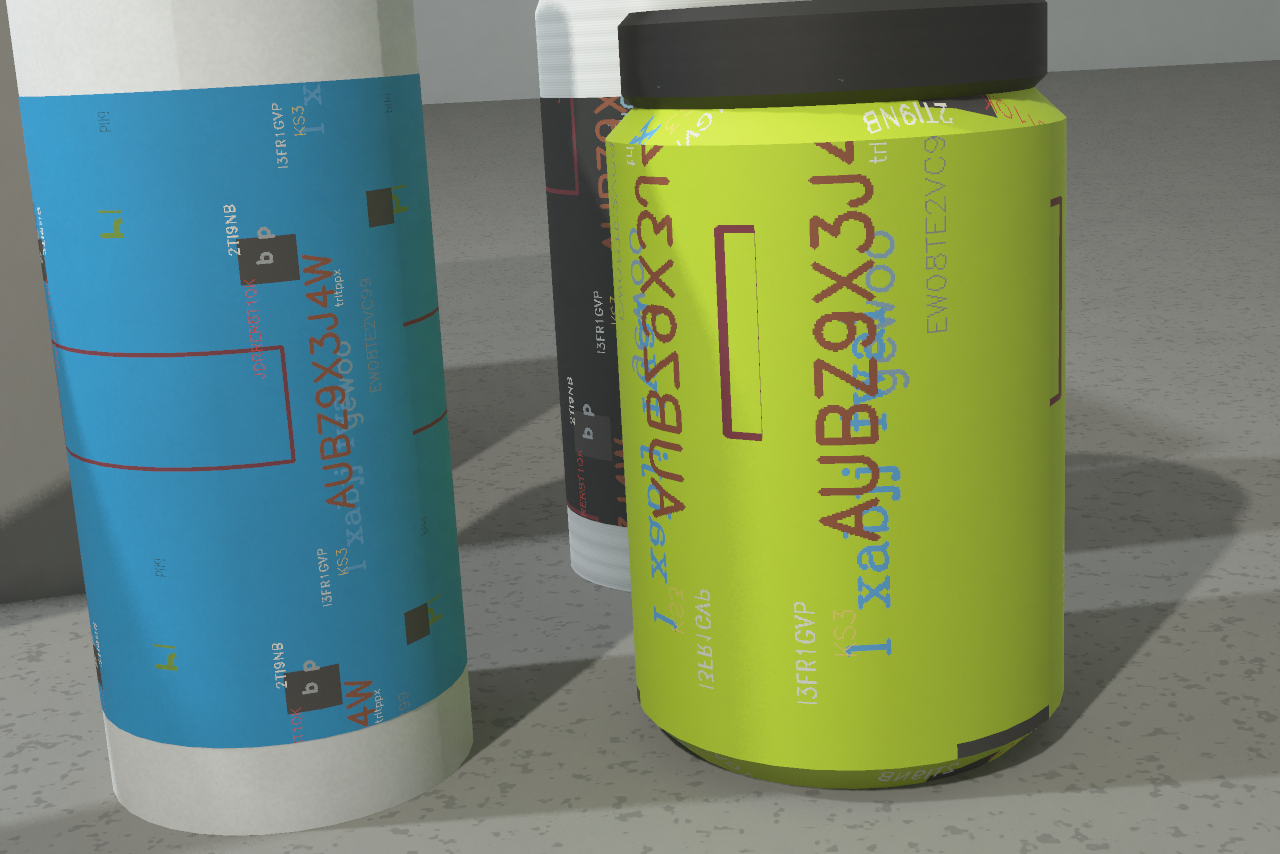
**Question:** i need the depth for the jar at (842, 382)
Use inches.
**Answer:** Around 9.8 in.

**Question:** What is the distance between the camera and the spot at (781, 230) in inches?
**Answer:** Around 9.6 in.

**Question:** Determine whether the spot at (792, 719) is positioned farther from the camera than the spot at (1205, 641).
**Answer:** No.

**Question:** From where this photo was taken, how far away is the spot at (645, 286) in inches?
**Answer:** Around 10.3 in.

